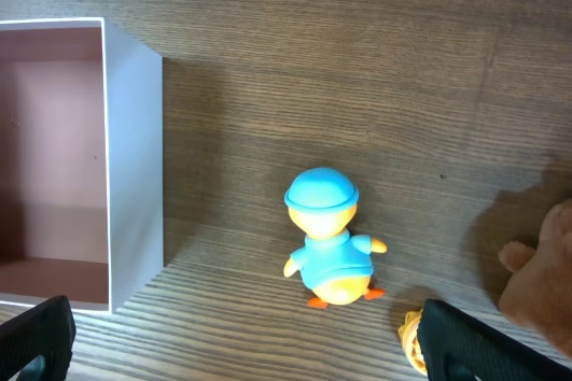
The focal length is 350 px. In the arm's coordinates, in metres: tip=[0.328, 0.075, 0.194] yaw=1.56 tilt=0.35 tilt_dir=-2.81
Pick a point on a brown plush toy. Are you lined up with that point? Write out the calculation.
Brown plush toy: pixel (547, 304)
Where the gripper would land: (279, 204)
Gap right in the picture ≈ 0.177 m
Gap up in the picture ≈ -0.052 m
Picture right, in the arm's axes = (cos(yaw), sin(yaw)) = (cos(1.56), sin(1.56)) = (0.011, 1.000)
Picture up, in the arm's axes = (-sin(yaw), cos(yaw)) = (-1.000, 0.011)
Move = gap right * picture right + gap up * picture up = 0.177 * (0.011, 1.000) + (-0.052) * (-1.000, 0.011) = (0.054, 0.176) m
New position = tip + move = (0.328, 0.075) + (0.054, 0.176) = (0.382, 0.251) m
Distance to move = sqrt(0.054^2 + 0.176^2) = 0.184 m
Lined up (within 0.02 m)? 0.184 >= 0.02, so no
